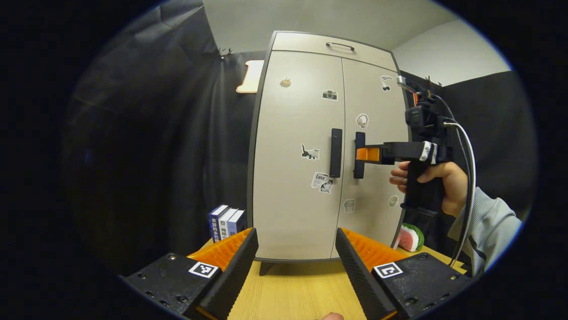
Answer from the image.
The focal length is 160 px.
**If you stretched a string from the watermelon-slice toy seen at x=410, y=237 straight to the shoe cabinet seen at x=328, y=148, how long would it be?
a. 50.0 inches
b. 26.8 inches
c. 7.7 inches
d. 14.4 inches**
b

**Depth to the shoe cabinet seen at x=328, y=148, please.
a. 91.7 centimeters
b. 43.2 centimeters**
b

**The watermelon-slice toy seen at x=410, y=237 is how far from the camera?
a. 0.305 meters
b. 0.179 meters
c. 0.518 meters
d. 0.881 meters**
c

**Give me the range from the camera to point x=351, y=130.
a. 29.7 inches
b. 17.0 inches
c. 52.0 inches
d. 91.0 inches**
b

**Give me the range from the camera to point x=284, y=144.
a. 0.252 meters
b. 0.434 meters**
b

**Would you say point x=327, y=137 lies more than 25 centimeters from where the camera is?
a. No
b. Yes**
b

